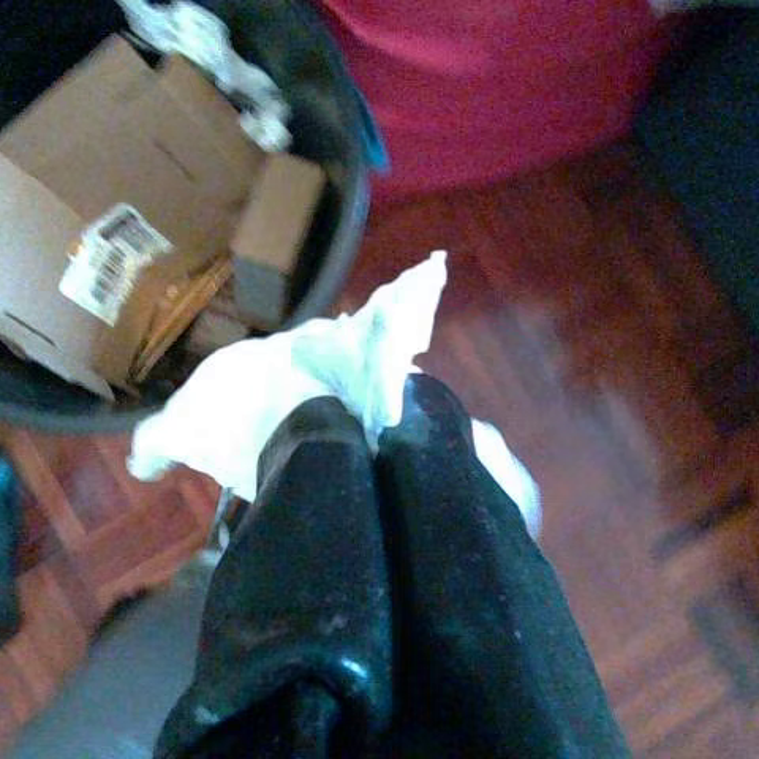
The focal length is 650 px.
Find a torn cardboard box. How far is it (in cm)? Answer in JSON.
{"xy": [114, 190], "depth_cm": 48.0}
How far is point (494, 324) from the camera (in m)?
0.652
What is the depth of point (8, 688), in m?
0.640
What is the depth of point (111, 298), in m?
0.498
